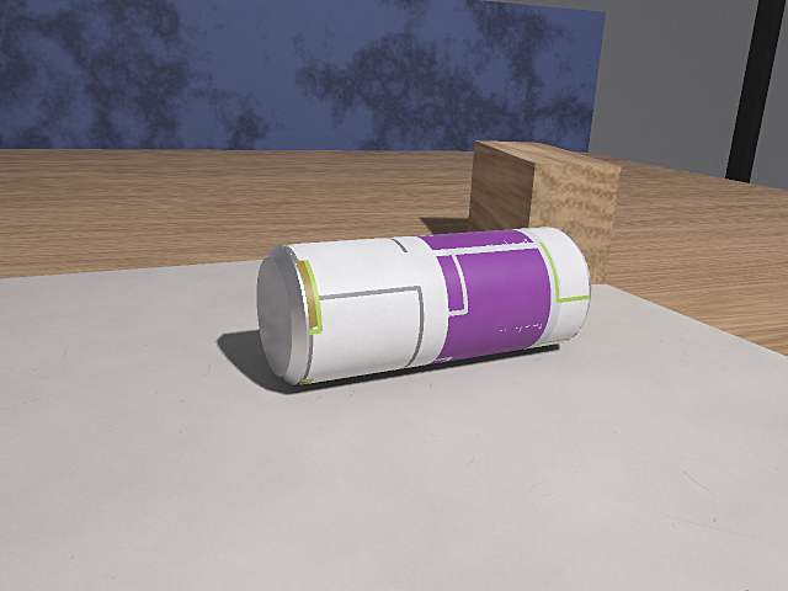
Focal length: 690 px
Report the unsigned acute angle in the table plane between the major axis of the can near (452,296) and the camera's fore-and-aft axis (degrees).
63

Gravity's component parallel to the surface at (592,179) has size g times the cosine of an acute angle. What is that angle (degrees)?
0

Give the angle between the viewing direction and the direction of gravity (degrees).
72

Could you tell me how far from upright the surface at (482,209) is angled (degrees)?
0

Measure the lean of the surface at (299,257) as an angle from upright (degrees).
70

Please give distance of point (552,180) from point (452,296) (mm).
161

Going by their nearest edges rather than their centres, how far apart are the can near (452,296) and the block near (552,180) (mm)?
70

